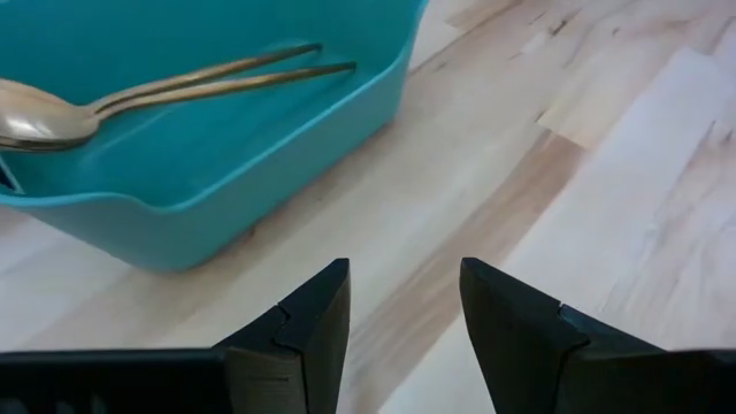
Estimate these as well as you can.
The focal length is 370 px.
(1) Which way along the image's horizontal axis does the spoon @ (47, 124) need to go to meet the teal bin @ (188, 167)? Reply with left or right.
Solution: right
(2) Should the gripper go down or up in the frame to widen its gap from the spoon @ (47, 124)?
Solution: down
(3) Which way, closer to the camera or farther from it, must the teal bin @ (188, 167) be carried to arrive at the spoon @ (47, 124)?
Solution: closer
